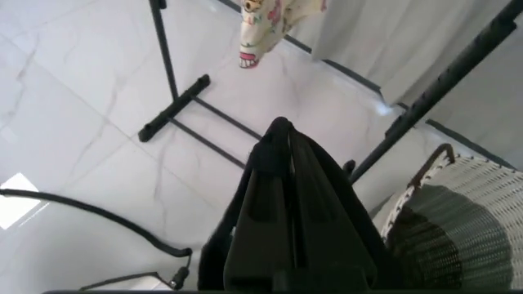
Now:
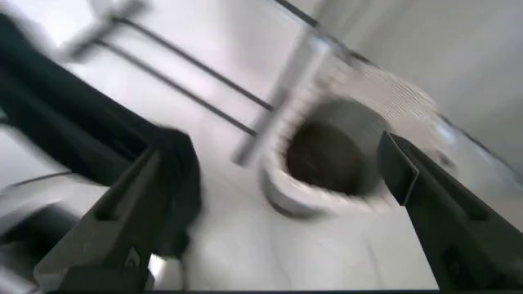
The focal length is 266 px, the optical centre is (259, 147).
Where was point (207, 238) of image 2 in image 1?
out of view
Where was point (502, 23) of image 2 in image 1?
out of view
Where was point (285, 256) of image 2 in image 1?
out of view
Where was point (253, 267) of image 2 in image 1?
out of view
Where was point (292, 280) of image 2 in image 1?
out of view
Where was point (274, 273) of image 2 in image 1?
out of view
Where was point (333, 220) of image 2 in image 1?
out of view
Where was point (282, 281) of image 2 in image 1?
out of view
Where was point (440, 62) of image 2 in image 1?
out of view
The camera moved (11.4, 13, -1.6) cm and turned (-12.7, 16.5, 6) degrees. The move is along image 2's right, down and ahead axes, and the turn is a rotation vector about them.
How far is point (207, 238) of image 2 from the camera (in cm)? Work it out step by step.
Same point in image 1: out of view, so can't triangulate
Depth ≈ 85.2 cm
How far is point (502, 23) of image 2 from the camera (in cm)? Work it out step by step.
Same point in image 1: out of view, so can't triangulate
Depth ≈ 95.8 cm
